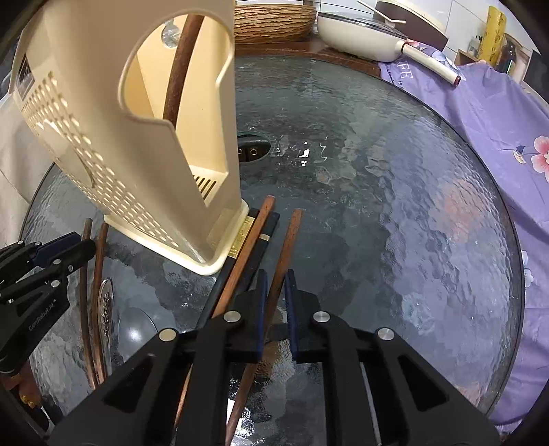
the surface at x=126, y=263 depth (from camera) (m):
0.13
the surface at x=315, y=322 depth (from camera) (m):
0.07
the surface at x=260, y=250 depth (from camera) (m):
0.13
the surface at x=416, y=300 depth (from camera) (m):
0.12
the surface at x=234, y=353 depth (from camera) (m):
0.06
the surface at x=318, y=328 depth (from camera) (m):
0.07
